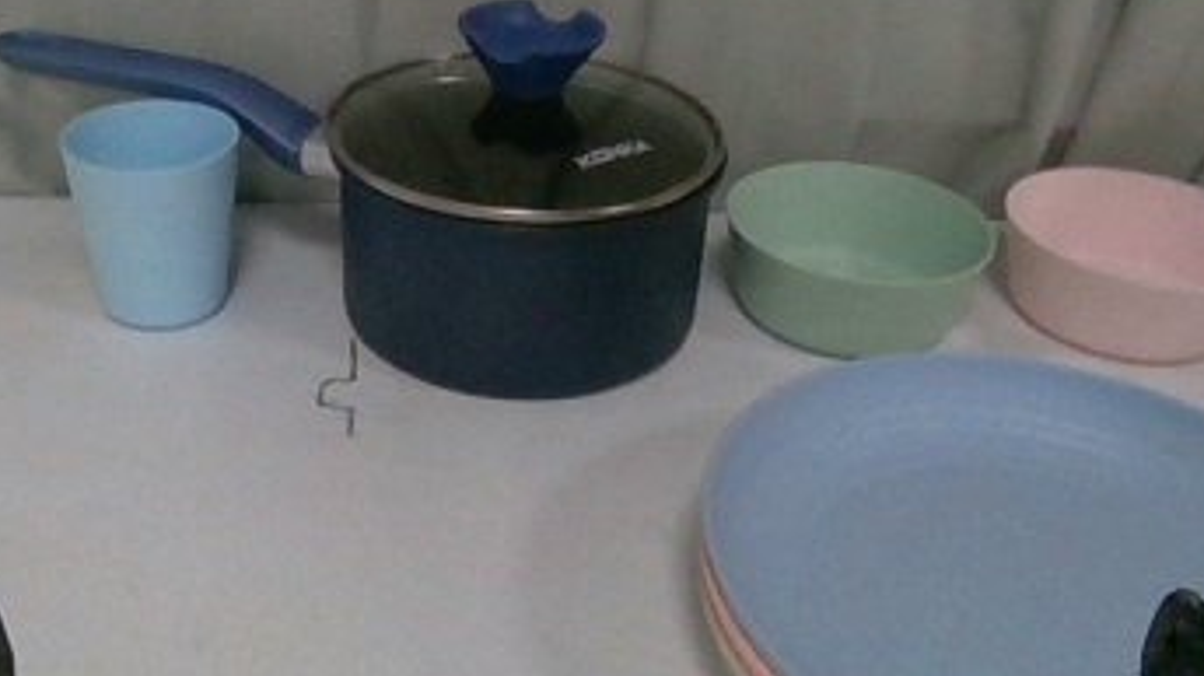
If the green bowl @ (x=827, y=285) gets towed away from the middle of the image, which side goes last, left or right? left
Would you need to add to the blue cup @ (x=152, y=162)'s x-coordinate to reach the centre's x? yes
